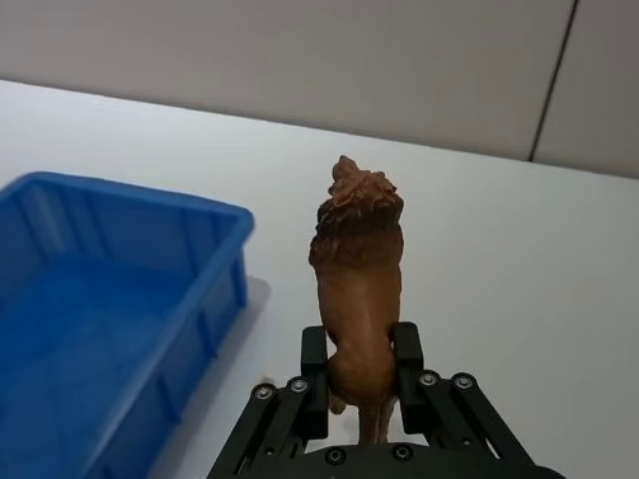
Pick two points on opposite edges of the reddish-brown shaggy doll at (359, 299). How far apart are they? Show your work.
True size ≈ 2.8 cm
Edges: (318, 298), (399, 301)
Size in the image = √((399 − 318)² + (301 − 298)²) = 81 px
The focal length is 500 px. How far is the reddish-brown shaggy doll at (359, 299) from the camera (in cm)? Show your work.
Depth = focal length × true size ÷ size in the image = 500 × 2.8 ÷ 81 = 17.3 cm
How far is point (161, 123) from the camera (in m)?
0.567
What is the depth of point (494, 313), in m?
0.364
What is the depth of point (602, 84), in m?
0.468
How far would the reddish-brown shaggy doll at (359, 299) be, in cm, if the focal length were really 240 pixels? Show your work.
Depth = focal length × true size ÷ size in the image = 240 × 2.8 ÷ 81 = 8.3 cm
